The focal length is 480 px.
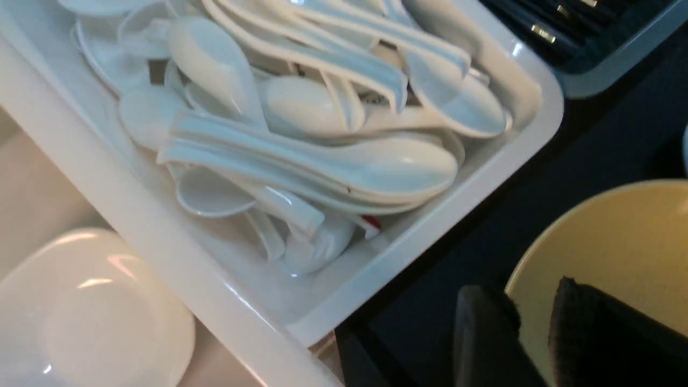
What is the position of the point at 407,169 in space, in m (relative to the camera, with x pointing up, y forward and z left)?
(0.017, 0.282, -0.036)

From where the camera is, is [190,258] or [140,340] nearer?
[190,258]

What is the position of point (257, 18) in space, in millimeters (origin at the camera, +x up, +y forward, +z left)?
(111, 299, 54)

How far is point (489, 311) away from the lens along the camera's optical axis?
0.331 feet

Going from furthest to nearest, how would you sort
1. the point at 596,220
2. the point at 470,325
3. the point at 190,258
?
the point at 596,220, the point at 190,258, the point at 470,325

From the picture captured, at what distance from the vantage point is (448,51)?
0.977ft

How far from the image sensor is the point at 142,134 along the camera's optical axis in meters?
0.287

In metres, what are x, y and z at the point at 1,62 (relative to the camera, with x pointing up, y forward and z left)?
(0.067, 0.237, 0.169)

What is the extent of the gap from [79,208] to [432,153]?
252 millimetres

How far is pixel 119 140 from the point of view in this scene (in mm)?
283

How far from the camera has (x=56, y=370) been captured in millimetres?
315

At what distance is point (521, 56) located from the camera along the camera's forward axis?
29.0 centimetres

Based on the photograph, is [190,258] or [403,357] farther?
[403,357]

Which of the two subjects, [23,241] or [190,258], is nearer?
[190,258]

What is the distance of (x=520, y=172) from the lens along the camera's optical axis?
1.184ft

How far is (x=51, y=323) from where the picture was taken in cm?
32.0

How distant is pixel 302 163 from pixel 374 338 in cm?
12.4

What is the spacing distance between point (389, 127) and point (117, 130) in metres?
0.162

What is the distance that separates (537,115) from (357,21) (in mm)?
121

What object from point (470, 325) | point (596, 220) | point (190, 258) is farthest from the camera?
point (596, 220)

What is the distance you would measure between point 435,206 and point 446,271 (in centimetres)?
9.1

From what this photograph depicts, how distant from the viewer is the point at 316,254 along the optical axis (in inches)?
11.28

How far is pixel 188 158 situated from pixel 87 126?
0.177ft
